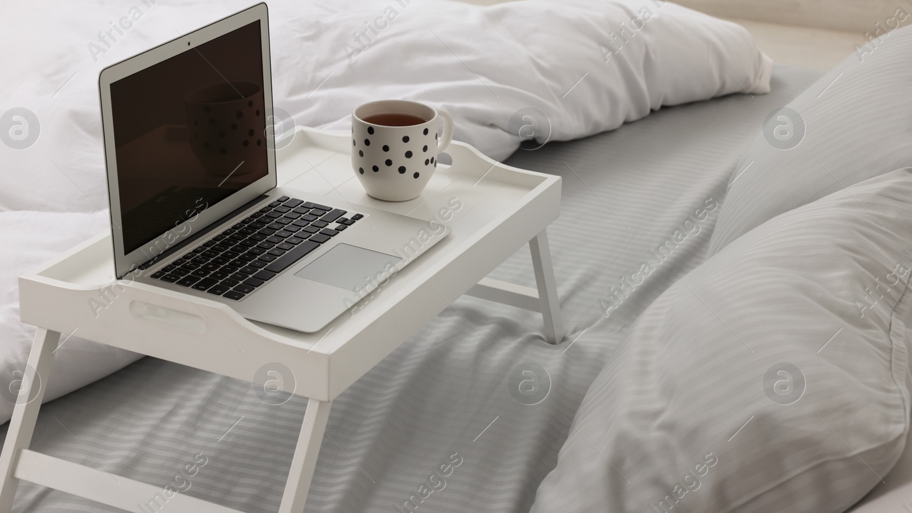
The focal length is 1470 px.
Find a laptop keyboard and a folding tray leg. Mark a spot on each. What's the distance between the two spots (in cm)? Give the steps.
Laptop keyboard: at (257, 248), depth ≈ 146.5 cm
Folding tray leg: at (21, 429), depth ≈ 143.9 cm
Gap in the image plane ≈ 29.0 cm
Depth gap = 146.5 − 143.9 = 2.6 cm
Distance = √(gap in the image plane² + depth gap²) = √(29.0² + 2.6²) = 29.1 cm
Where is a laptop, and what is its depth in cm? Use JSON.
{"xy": [233, 187], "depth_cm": 152.4}
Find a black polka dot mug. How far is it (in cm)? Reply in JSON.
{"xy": [397, 147], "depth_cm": 154.0}
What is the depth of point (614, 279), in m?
1.905
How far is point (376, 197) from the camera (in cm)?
159.0
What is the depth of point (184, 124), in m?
1.426
